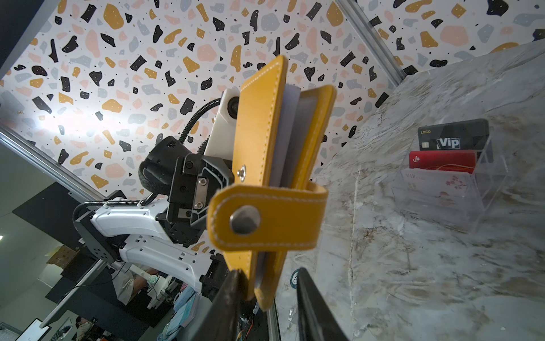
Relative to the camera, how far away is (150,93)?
2.124 feet

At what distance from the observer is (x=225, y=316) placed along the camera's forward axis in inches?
2.58

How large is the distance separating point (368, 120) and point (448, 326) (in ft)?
1.84

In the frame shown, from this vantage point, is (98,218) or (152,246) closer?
(98,218)

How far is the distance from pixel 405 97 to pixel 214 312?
2.276 ft

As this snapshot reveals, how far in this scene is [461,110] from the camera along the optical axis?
38.0cm

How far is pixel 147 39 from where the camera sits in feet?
2.02

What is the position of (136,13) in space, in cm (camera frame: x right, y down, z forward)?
(-41.3, -45.5, 59.8)

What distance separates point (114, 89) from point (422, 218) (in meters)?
0.88

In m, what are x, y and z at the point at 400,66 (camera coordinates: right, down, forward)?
(0.454, -0.327, 0.656)

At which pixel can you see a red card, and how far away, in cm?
[442, 160], 28.0 cm

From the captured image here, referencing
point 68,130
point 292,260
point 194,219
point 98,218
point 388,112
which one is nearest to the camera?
point 194,219

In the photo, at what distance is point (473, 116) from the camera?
35.2 cm

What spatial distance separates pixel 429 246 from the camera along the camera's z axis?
0.882ft

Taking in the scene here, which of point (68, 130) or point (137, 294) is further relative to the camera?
point (137, 294)

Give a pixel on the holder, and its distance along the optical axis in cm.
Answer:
(265, 132), 8.5 cm

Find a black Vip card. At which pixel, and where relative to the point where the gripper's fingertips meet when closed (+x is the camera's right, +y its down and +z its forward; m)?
[454, 137], offset (0.273, -0.093, 0.186)

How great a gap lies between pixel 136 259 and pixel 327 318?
47.6 centimetres

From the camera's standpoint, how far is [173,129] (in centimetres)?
67.6

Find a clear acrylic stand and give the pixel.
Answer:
[486,203]

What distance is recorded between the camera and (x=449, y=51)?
50.5cm

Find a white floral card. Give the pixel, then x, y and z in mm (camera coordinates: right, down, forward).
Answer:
[433, 184], at (243, 22, 281)
